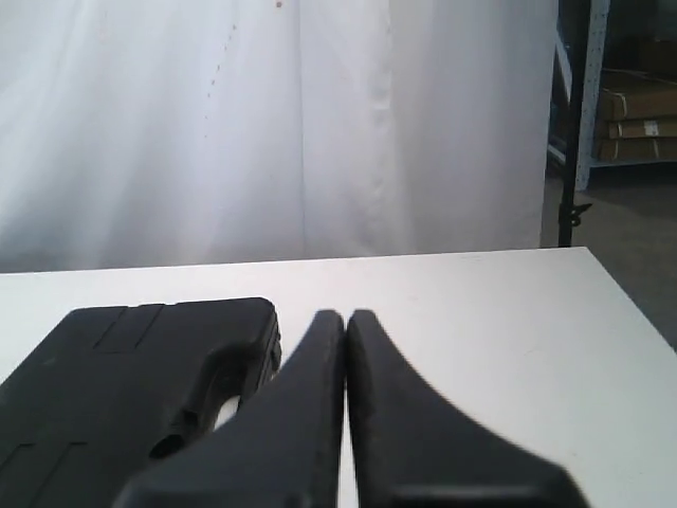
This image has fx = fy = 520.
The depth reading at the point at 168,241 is 37.7 inches.
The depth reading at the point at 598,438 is 16.5 inches.
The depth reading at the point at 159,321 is 20.3 inches.
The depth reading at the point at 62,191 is 35.7 inches.
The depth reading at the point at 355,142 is 35.0 inches.
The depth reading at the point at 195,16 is 31.6 inches.
